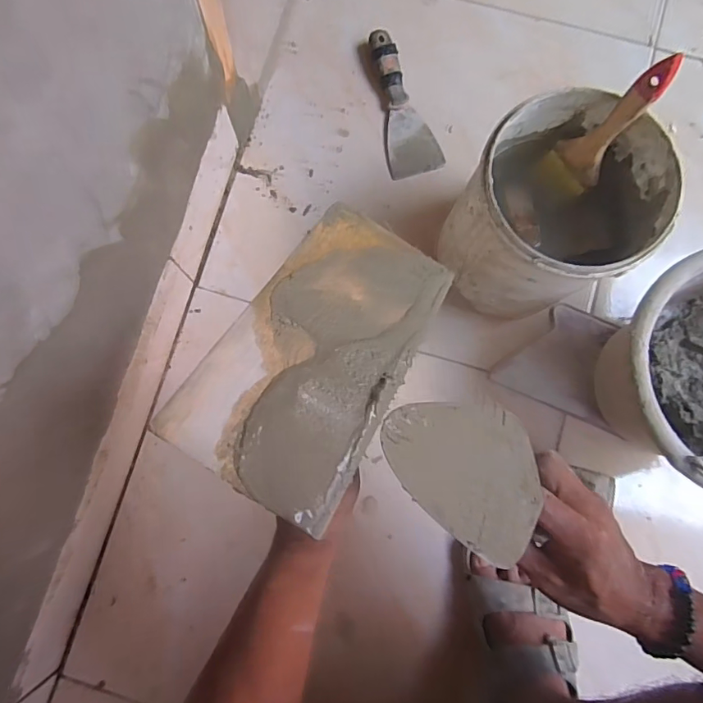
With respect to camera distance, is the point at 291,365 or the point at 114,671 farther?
the point at 114,671

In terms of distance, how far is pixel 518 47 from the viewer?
0.681 m

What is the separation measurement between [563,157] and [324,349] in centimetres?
42.2

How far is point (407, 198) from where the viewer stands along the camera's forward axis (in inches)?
25.25

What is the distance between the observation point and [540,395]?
0.615 metres

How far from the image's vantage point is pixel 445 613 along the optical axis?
0.562 meters

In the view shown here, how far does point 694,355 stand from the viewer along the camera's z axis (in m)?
0.564

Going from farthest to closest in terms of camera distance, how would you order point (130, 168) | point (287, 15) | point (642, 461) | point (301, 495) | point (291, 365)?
point (287, 15), point (642, 461), point (130, 168), point (291, 365), point (301, 495)

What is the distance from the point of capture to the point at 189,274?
23.25 inches

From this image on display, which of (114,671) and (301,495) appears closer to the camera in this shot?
(301,495)

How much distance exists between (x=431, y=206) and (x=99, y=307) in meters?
0.427

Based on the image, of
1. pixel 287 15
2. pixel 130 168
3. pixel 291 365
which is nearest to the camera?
pixel 291 365

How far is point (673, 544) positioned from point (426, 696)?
0.341 m

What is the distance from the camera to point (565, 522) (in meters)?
0.324

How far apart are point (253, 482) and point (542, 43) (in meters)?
0.733

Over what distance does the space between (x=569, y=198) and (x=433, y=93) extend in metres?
0.259

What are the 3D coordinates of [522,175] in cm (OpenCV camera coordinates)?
(18.8, -19.5, 55.8)

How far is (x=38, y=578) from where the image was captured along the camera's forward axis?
42.5 cm

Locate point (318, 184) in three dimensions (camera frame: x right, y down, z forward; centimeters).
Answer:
(-4.6, -22.1, 64.2)

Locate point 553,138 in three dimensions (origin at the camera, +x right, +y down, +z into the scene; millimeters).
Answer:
(212, -225, 535)

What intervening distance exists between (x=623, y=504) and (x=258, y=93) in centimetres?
69.3

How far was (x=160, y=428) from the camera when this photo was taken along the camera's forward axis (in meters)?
0.204
